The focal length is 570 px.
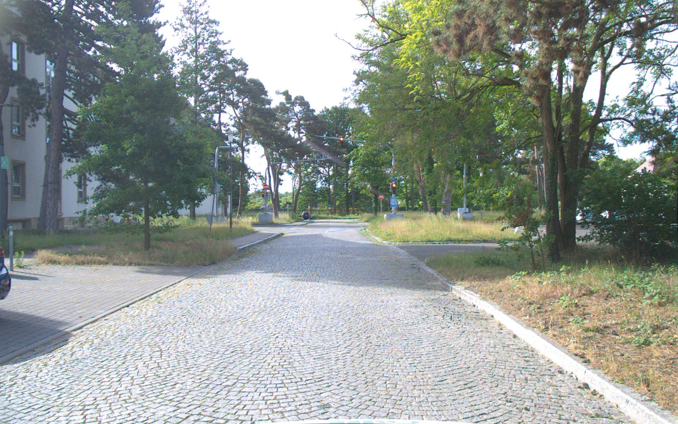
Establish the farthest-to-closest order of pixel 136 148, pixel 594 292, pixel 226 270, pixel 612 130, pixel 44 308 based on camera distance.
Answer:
pixel 136 148 → pixel 612 130 → pixel 226 270 → pixel 44 308 → pixel 594 292

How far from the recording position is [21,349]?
6.96 m

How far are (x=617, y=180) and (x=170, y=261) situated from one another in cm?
1249

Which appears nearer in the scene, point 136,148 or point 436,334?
point 436,334

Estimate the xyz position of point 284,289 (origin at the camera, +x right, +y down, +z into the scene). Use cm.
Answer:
(-118, 151, 1113)

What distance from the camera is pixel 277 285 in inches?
459

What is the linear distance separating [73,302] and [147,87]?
10.2 meters

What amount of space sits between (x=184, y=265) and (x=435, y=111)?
875cm

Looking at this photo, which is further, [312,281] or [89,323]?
[312,281]

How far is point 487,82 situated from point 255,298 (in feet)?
31.4

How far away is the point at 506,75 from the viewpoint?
648 inches

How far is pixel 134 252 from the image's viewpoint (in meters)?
19.9

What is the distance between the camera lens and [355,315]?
27.3 ft

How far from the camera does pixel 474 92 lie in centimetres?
1656

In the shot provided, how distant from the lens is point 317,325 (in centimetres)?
766

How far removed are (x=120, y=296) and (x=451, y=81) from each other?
9.42 metres

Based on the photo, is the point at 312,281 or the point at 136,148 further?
the point at 136,148

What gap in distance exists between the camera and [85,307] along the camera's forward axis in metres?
9.80

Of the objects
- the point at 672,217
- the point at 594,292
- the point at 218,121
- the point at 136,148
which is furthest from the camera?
the point at 218,121

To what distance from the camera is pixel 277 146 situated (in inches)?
2770

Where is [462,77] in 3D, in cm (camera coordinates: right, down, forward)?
(310, -329, 1506)

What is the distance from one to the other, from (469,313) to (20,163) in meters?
33.0

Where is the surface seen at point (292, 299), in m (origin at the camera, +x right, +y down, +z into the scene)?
(-0.89, 1.49, 9.83)
